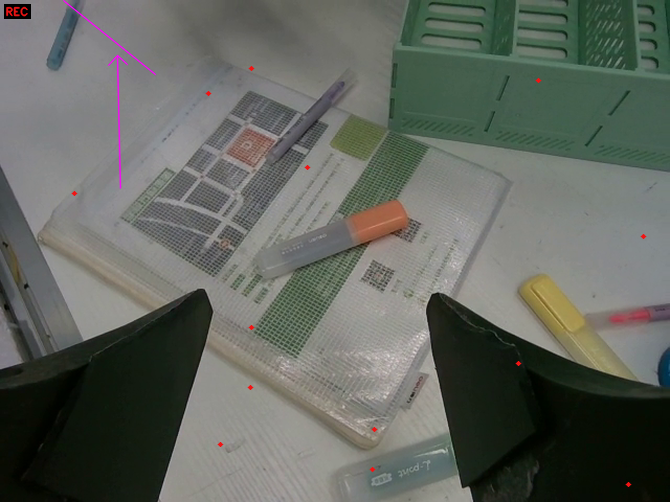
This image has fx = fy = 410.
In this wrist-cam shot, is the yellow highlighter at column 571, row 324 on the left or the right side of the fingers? right
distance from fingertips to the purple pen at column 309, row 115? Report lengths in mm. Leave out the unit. 259
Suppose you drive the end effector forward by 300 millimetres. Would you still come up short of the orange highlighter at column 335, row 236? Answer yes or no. no
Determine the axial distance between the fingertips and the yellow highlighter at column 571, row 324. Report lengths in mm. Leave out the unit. 57
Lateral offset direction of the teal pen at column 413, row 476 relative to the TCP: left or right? right
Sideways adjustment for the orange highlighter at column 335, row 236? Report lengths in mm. 6 right
